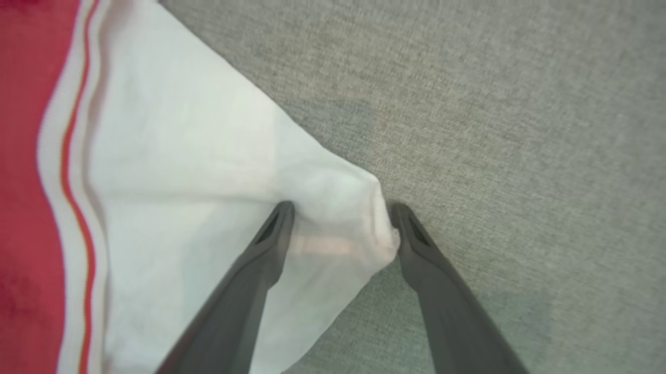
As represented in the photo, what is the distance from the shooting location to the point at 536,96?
8.4cm

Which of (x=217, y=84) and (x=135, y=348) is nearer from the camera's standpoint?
(x=217, y=84)

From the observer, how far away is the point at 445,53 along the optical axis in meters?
0.081

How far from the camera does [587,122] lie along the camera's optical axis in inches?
3.35

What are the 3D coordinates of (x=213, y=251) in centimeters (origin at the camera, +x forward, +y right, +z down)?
(9.7, -4.5, 2.5)

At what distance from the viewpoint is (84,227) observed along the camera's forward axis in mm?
95

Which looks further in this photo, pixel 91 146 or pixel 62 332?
pixel 62 332

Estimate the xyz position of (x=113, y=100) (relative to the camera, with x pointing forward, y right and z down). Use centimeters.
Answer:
(8.4, -7.4, -2.9)

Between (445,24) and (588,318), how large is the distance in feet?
0.431

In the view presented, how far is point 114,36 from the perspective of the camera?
0.081 m

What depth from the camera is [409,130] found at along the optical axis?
0.281 ft

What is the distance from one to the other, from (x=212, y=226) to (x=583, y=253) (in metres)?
0.143

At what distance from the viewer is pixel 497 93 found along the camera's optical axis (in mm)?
83

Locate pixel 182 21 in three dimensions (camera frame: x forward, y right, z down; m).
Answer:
(0.080, -0.048, -0.053)

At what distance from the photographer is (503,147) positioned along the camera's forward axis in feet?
0.284

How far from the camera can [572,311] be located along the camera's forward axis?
101 millimetres

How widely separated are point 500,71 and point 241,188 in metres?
0.096

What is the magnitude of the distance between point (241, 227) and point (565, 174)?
12.0 centimetres

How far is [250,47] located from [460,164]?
3.16 inches

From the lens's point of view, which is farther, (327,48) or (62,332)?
(62,332)
